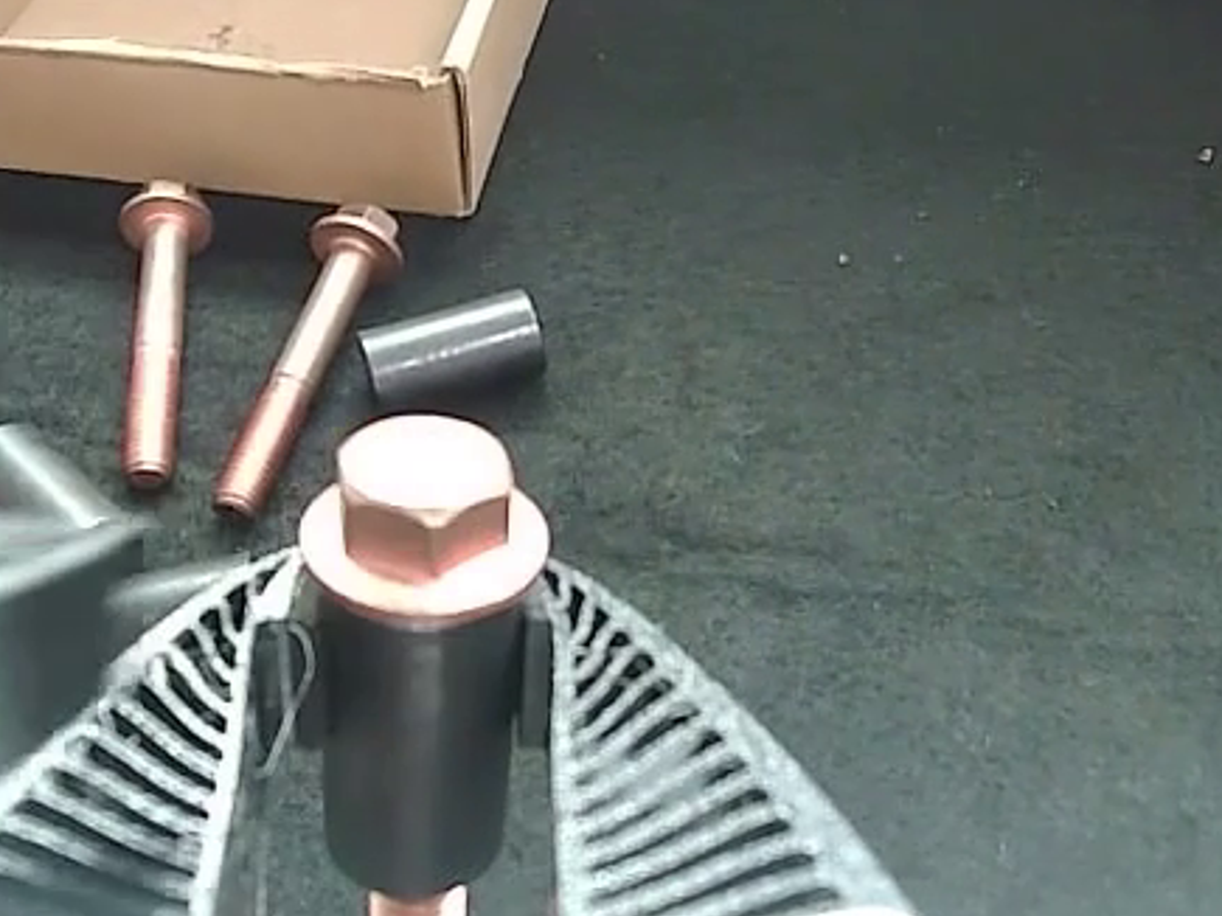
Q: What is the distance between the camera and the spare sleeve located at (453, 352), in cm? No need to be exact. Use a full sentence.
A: From the lens, the spare sleeve located at (453, 352) is about 26 centimetres away.
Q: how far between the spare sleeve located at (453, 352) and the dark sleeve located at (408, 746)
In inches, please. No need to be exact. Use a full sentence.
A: Measured point to point, the spare sleeve located at (453, 352) and the dark sleeve located at (408, 746) are 6 inches apart.
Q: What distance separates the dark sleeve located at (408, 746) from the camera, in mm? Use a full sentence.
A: The distance from the camera to the dark sleeve located at (408, 746) is 119 millimetres.
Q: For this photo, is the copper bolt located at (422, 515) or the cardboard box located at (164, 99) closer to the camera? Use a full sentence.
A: Measured from the camera, the closer of the copper bolt located at (422, 515) and the cardboard box located at (164, 99) is the copper bolt.
